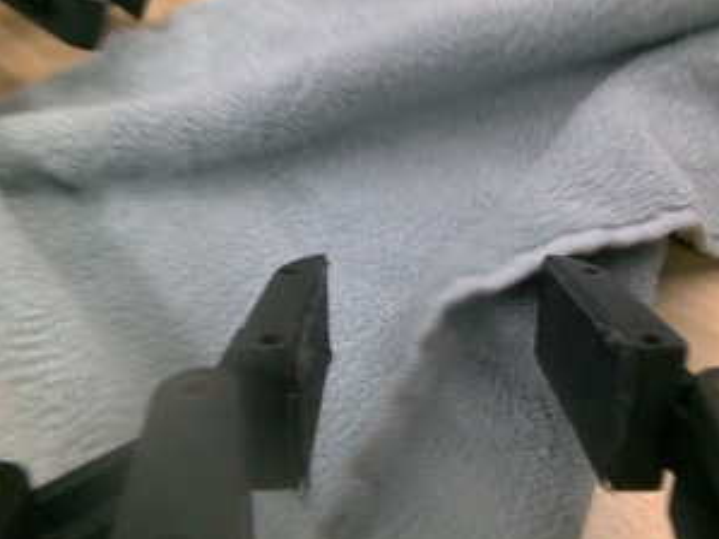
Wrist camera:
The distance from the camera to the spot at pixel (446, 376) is 12cm.
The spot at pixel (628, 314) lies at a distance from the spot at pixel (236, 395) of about 6cm.
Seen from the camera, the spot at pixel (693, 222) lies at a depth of 11cm.
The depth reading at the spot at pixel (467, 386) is 11cm.
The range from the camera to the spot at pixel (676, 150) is 14cm.
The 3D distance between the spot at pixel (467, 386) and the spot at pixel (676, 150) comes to 9cm.
